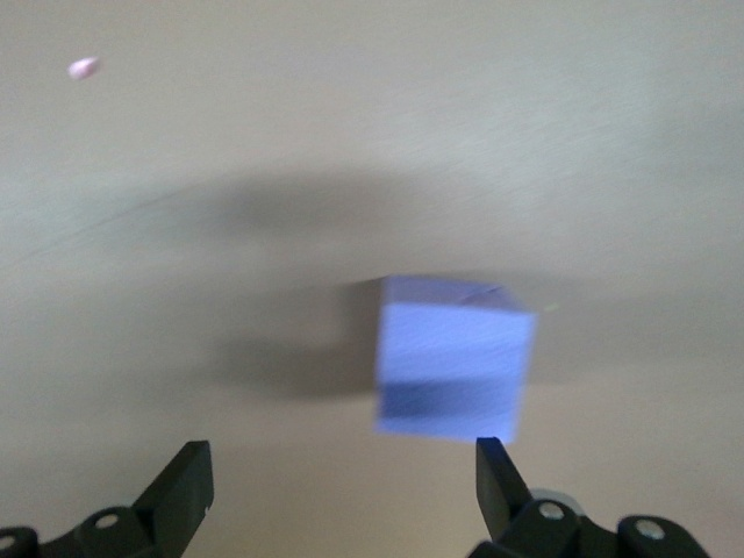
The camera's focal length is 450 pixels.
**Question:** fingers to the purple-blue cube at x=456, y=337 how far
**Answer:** 6.1 cm.

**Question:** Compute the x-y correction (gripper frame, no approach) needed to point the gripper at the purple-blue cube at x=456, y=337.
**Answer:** Right: 4.4 cm; up: 3.4 cm.

